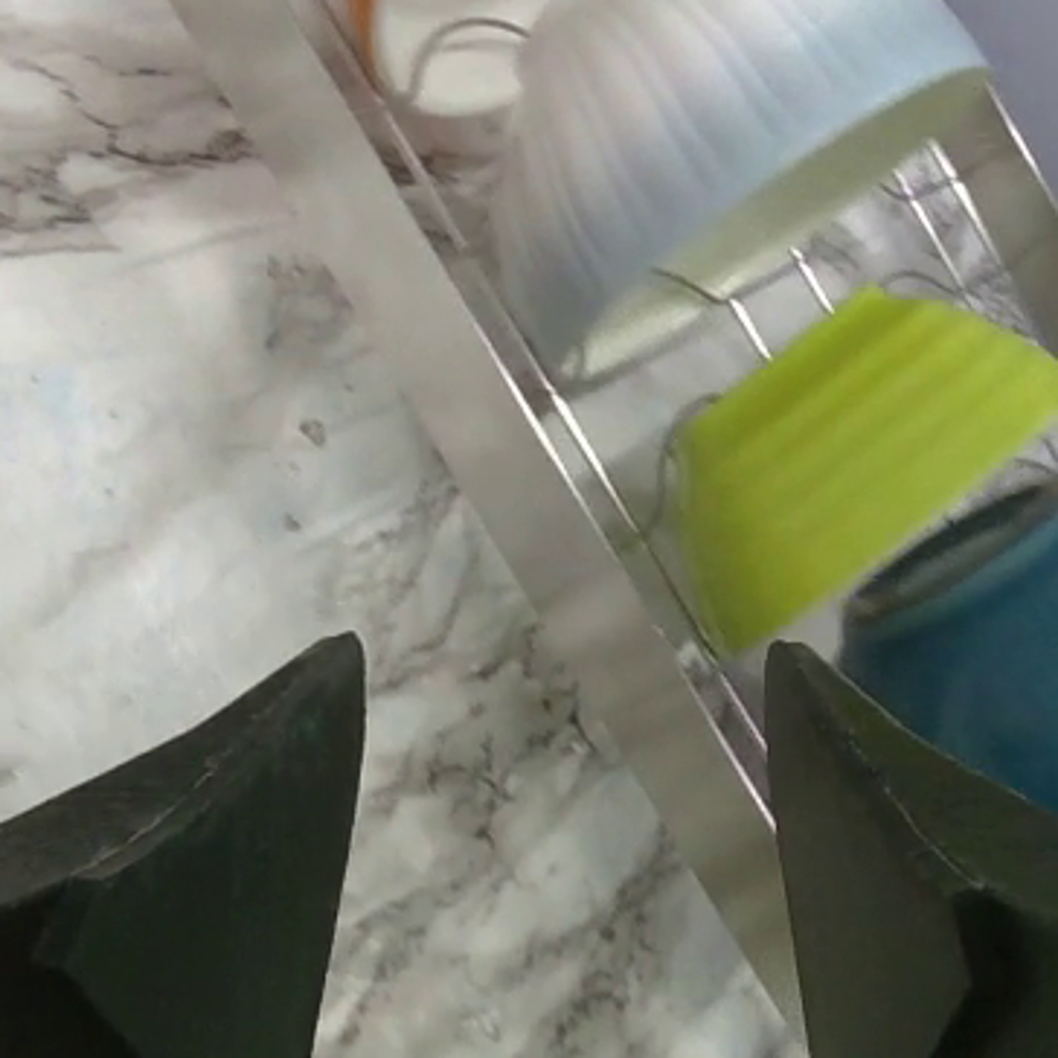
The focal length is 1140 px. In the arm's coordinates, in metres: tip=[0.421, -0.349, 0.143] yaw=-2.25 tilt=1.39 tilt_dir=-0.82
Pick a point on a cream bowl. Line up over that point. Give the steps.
Cream bowl: at (725, 85)
Where the gripper would land: (217, 825)
Gap right in the picture ~ 0.026 m
Gap up in the picture ~ 0.114 m
Picture right, in the arm's axes = (cos(yaw), sin(yaw)) = (cos(-2.25), sin(-2.25)) = (-0.628, -0.778)
Picture up, in the arm's axes = (-sin(yaw), cos(yaw)) = (0.778, -0.628)
Move = gap right * picture right + gap up * picture up = 0.026 * (-0.628, -0.778) + 0.114 * (0.778, -0.628) = (0.072, -0.092) m
Goal = tip + move = (0.421, -0.349) + (0.072, -0.092) = (0.493, -0.441) m
Length of the move = sqrt(0.072**2 + (-0.092)**2) = 0.117 m
Lined up already (within 0.02 m)? 0.117 >= 0.02, so no
